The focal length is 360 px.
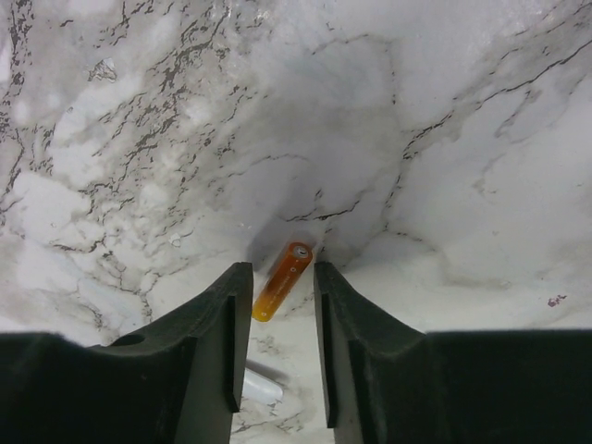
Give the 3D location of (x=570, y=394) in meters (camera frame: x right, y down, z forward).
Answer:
(0.023, 0.014, 0.030)

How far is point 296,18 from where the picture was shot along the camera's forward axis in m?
0.099

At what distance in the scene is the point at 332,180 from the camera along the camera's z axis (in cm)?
12.6

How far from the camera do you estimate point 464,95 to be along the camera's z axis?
104 mm

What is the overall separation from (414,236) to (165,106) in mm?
99

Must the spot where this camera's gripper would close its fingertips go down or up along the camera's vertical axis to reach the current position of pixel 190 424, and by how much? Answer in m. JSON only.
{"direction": "down", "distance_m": 0.017}

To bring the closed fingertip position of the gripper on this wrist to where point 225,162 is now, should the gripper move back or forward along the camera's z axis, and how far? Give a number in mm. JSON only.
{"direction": "back", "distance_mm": 21}

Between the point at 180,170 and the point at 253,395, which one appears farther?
the point at 253,395

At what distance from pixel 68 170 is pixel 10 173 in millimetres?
27

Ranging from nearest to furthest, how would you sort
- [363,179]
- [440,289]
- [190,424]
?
[190,424] < [363,179] < [440,289]

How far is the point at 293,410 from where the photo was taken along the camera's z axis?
222 millimetres

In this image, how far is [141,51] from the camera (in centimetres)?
11.0

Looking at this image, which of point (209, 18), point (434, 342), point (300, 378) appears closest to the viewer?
point (434, 342)

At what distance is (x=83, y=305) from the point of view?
19.1 centimetres

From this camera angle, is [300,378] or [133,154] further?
[300,378]

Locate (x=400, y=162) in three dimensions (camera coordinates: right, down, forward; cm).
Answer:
(3.4, -2.0, 11.9)

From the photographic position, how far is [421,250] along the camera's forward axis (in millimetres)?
138

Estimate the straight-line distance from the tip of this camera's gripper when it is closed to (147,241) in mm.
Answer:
61

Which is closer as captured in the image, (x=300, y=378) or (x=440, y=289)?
(x=440, y=289)

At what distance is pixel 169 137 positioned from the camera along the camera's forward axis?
0.412ft

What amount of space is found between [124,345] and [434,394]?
6.0 centimetres

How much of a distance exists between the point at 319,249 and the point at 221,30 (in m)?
0.083

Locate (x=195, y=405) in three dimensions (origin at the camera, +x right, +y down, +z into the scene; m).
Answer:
(-0.019, 0.033, 0.066)

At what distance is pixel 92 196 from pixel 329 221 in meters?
0.096

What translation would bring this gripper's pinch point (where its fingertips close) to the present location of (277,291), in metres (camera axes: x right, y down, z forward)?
(-0.003, 0.009, 0.004)

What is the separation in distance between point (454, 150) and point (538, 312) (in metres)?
0.084

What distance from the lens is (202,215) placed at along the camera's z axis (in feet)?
0.471
